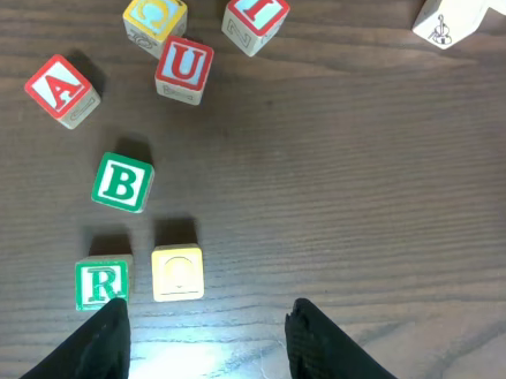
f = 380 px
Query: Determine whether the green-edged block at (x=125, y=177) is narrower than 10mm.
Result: no
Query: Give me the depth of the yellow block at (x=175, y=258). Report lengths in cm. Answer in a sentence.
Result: From the viewpoint of this photo, the yellow block at (x=175, y=258) is 22cm away.
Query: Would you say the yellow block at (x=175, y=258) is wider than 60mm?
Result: no
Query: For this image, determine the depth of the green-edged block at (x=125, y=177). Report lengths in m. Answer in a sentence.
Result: The camera is separated from the green-edged block at (x=125, y=177) by 0.22m.
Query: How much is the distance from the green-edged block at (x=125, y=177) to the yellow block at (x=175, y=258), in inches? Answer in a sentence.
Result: Measured point to point, the green-edged block at (x=125, y=177) and the yellow block at (x=175, y=258) are 2in apart.
